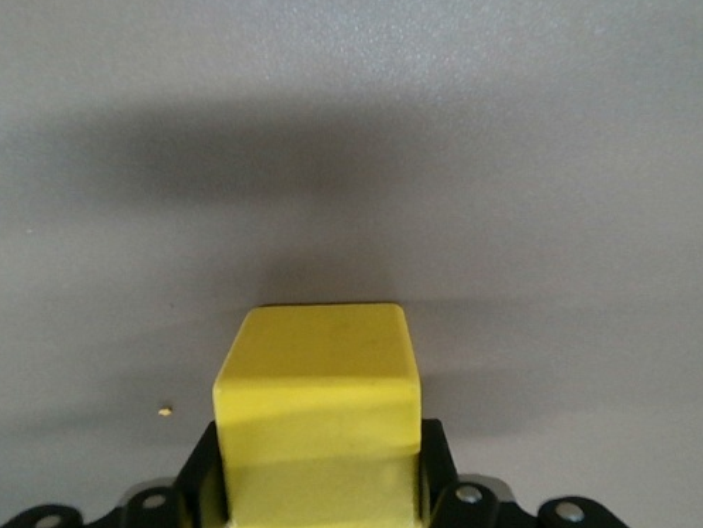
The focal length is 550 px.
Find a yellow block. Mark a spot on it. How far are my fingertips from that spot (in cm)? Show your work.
Where the fingertips would meet: at (325, 446), depth: about 16.4 cm
Yellow block: at (318, 382), depth: about 13.0 cm
Forward = object depth - fingertip depth = 13.0 - 16.4 = -3.4 cm
Right of the fingertips: about 0.1 cm
Down from the fingertips: about -2.7 cm
Straight-line distance = sqrt(forward^2 + right^2 + down^2) = sqrt((-3.4)^2 + 0.1^2 + (-2.7)^2) = 4.3 cm
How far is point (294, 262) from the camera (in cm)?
17.3
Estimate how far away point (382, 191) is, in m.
0.167
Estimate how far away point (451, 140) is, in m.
0.163
